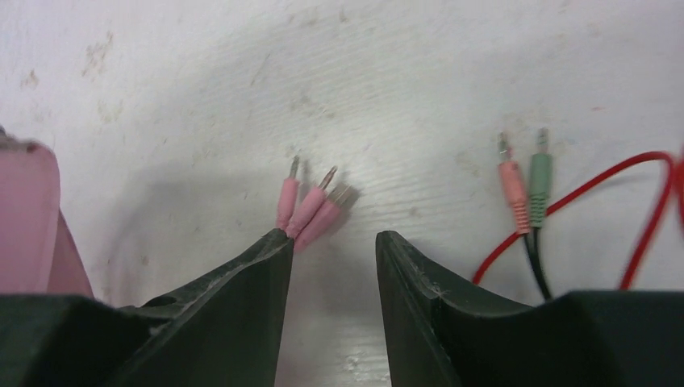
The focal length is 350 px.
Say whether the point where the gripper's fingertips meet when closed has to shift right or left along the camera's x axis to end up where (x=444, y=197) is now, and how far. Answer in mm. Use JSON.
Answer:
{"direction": "right", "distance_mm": 54}

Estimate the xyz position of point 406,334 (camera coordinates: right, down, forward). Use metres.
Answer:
(0.017, 0.037, 0.090)

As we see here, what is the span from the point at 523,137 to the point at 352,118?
0.085 meters

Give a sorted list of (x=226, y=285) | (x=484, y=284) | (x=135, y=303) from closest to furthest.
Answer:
(x=226, y=285) → (x=484, y=284) → (x=135, y=303)

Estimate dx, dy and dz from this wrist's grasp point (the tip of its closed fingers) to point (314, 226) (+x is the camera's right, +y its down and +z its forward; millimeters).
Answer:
(-10, -1, 33)

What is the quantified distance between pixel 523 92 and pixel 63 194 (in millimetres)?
303

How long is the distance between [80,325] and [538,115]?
18.2 cm

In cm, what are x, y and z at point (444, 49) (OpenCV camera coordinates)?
(5.4, -7.4, 18.0)

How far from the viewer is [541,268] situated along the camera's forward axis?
152mm

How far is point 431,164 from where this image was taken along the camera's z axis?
0.175m

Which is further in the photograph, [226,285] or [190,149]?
[190,149]

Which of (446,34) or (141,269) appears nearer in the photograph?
(446,34)

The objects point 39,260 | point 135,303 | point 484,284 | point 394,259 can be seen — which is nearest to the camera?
point 394,259

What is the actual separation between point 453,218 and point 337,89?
0.094 m

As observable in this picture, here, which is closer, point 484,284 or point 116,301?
point 484,284

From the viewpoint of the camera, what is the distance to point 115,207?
0.764 ft

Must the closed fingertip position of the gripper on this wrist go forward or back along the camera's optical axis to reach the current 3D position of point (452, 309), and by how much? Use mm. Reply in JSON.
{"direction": "back", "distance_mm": 85}

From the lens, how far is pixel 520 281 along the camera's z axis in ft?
0.513

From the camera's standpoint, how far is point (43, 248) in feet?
0.440

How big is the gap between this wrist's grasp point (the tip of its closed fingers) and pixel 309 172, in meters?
0.055

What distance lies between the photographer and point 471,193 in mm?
168

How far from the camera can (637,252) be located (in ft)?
0.475

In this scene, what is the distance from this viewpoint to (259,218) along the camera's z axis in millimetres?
200

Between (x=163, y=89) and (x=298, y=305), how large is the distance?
6.59 inches

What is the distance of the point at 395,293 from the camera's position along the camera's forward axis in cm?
10.5

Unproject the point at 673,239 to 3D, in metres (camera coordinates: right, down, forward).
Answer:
(0.137, 0.019, 0.142)

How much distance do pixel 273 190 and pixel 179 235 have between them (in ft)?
0.227
